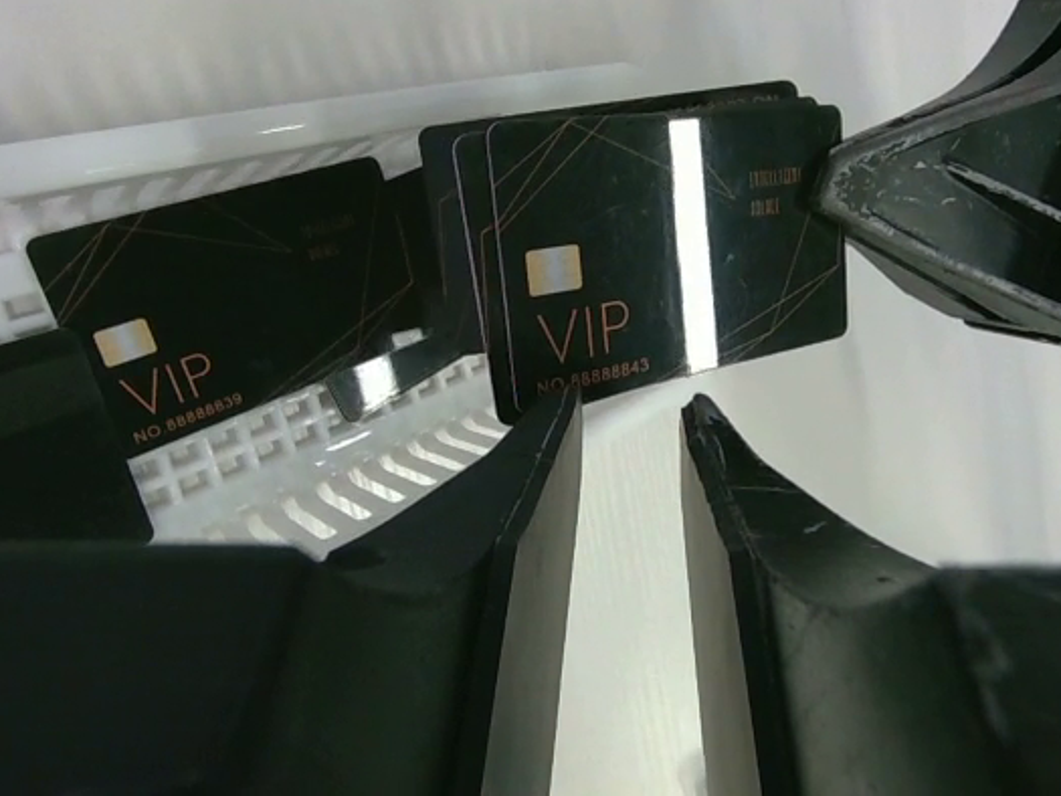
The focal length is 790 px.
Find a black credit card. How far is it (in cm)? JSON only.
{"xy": [209, 306], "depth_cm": 19.3}
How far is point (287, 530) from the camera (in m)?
0.206
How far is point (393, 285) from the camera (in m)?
0.225
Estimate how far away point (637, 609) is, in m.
0.295
